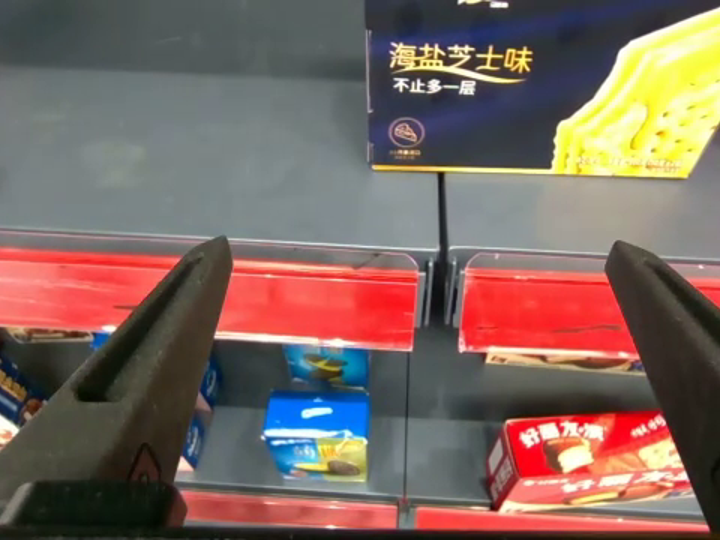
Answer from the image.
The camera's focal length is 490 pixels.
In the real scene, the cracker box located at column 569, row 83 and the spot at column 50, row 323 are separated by 26.2 centimetres, point to point.
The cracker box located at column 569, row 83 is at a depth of 20.6 centimetres.
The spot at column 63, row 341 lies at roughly 64.0 centimetres from the camera.
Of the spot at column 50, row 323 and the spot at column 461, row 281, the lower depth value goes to the spot at column 461, row 281.
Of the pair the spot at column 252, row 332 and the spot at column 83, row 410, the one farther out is the spot at column 252, row 332.
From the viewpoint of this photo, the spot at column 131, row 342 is 8.8 centimetres away.
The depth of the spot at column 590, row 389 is 58.7 centimetres.
